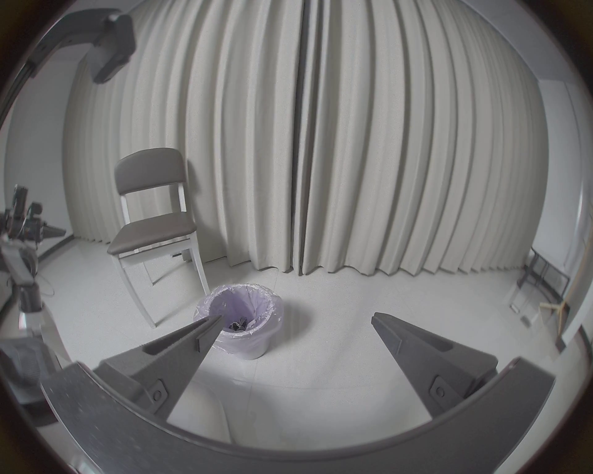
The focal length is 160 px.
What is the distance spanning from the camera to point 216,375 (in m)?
0.441

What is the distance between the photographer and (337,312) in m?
0.770

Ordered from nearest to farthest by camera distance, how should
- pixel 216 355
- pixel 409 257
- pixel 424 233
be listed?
pixel 216 355 < pixel 424 233 < pixel 409 257

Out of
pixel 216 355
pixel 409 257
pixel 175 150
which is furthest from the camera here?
pixel 409 257

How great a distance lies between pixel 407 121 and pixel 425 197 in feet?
1.528

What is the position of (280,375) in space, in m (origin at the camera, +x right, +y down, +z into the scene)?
(-0.059, 0.512, 0.478)

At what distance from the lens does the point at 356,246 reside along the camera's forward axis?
1.005 metres

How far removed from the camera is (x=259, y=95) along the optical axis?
2.113 ft

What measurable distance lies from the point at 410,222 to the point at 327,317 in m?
0.749

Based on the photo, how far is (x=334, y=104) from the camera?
2.183 ft

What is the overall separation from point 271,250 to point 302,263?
223 millimetres

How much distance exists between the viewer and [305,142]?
703 mm

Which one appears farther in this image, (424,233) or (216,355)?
(424,233)

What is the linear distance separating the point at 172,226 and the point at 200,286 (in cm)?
47.3

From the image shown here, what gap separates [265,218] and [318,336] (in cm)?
69.3

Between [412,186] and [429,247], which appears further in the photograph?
[429,247]

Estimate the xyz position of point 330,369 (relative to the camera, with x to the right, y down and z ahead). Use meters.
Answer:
(0.132, 0.510, 0.499)

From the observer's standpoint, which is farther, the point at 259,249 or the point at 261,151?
the point at 259,249

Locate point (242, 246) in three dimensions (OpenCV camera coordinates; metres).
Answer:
(-0.372, 0.061, 1.067)

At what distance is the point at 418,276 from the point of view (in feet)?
3.399

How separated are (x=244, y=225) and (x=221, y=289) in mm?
545

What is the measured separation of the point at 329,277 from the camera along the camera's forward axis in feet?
3.390

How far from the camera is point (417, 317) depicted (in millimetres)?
699
